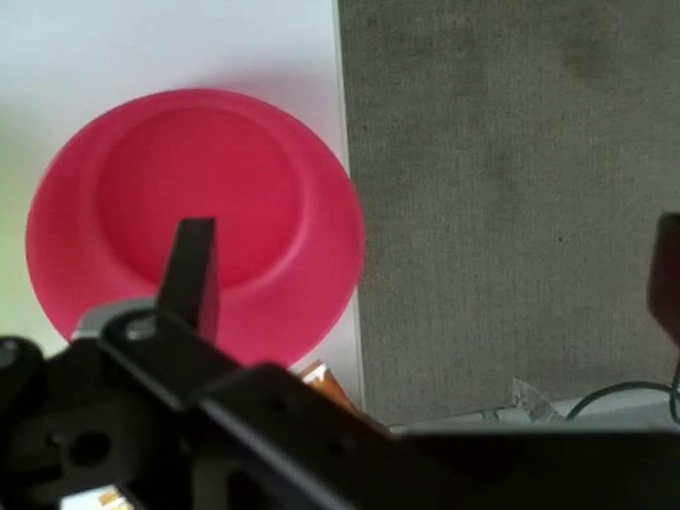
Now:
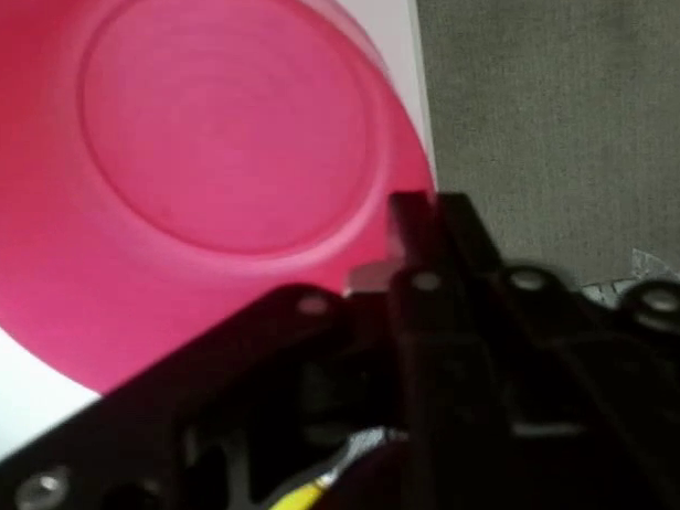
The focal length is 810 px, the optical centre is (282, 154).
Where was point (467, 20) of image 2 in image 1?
[369, 163]
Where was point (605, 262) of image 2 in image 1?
[488, 390]
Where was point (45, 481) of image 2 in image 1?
on the gripper
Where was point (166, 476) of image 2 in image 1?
on the gripper
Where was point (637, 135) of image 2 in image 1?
[516, 273]
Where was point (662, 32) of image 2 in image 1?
[537, 183]
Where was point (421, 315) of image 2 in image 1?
on the gripper
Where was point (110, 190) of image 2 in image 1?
hidden
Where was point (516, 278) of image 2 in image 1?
on the gripper
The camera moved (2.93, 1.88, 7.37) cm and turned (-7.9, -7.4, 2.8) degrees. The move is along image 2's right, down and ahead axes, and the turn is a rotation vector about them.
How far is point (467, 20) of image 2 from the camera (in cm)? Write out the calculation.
Match in image 1: (369, 163)
Lens distortion: small
Without the rotation = (369, 163) rotated by (7.9, 7.4, -2.8) degrees = (476, 43)
Disparity in y = 43 - 20 = 23 px
Pixels from centre = 43 - 154 = -111 px
Depth = (focal length * move down - pixels from centre * move ahead) / disparity = (810 * 1.88 - (-111) * 7.37) / 23 = (1522.8 - (-818.07)) / 23 = 2340.87 / 23 = 101.8 cm
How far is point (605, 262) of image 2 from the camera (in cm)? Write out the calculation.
Match in image 1: (488, 390)
Lens distortion: small
Without the rotation = (488, 390) rotated by (7.9, 7.4, -2.8) degrees = (605, 267)
Disparity in y = 267 - 262 = 5 px, too small to triangulate
Depth by eye ≈ 116.2 cm
